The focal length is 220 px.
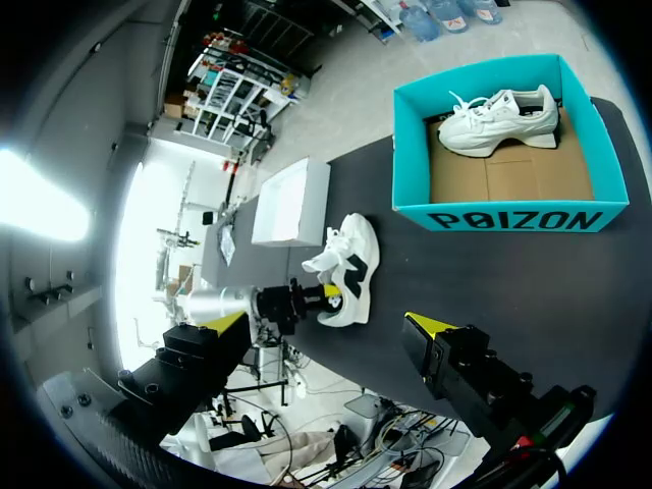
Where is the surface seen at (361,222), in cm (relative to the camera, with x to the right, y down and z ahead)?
(8.3, -4.5, 54.0)

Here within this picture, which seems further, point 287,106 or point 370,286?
point 287,106

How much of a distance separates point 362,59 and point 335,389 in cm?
354.3

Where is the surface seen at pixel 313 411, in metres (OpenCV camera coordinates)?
(-0.143, 1.659, 1.612)

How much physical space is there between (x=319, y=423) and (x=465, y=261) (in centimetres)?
209.5

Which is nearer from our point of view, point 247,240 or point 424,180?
point 424,180

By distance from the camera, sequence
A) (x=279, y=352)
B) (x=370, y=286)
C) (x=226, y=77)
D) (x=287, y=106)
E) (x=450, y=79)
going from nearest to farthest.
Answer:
(x=450, y=79) → (x=370, y=286) → (x=279, y=352) → (x=226, y=77) → (x=287, y=106)

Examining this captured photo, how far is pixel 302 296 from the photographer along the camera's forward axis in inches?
18.74

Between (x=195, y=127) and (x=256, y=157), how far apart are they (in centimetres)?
179.7

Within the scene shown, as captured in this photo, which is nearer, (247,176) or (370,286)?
(370,286)

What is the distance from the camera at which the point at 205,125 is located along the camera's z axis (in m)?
4.003

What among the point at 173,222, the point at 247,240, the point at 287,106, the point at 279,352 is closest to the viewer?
the point at 247,240

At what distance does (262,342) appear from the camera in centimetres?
200.9

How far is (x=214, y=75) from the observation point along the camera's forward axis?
2.266 m

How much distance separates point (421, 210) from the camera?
311 millimetres

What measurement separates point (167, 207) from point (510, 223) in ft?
16.833

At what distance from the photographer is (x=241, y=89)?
324.1 centimetres

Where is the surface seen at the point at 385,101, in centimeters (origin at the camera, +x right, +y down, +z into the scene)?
(52.1, -126.0, 161.6)

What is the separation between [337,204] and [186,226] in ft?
14.455

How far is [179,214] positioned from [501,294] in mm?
4289

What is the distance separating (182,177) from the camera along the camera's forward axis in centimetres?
391.7

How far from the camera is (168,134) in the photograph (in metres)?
3.491

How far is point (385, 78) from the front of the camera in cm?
163.7
